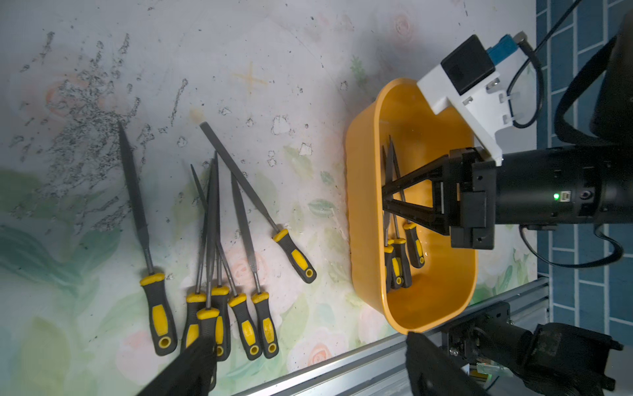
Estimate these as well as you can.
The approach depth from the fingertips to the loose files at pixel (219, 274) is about 0.095 metres.
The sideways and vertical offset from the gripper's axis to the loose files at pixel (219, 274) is 0.084 metres to the left and 0.055 metres down.
